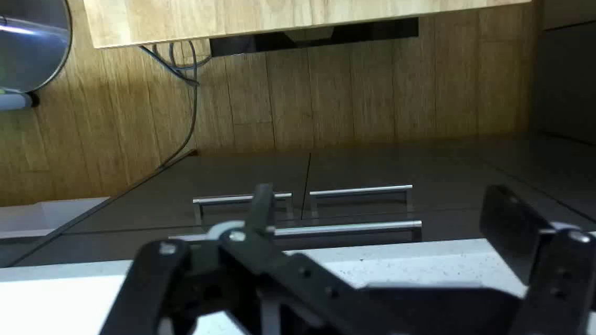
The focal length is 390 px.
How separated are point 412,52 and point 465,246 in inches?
32.30

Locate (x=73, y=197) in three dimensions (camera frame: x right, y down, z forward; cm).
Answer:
(-75.2, 9.9, 131.0)

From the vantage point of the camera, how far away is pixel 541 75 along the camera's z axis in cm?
107.3

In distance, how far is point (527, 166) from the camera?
76.4cm

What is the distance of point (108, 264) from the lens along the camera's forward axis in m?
0.468

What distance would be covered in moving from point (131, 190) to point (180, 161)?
0.312m

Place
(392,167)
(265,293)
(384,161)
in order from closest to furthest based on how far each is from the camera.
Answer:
1. (265,293)
2. (392,167)
3. (384,161)

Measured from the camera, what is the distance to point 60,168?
1.285 m

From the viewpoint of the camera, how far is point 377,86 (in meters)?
1.144

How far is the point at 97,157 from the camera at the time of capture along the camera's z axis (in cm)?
126.5

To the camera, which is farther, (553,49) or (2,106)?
(2,106)

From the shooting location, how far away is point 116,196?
84.4cm

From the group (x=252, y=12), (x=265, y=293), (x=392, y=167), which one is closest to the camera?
(x=265, y=293)

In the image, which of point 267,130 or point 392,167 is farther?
point 267,130

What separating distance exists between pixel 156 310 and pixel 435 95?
1.167m

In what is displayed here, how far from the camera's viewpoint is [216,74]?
117.2 centimetres

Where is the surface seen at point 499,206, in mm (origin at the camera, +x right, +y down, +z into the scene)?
(76, 15, 145)

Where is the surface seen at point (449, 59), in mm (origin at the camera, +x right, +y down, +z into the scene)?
(443, -317, 1113)

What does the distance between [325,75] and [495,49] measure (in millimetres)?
494

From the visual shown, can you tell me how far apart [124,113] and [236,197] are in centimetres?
74.7

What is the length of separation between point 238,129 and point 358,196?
0.647 metres

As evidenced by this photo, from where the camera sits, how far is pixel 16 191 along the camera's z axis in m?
1.318

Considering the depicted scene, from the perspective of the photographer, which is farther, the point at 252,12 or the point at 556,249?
the point at 252,12
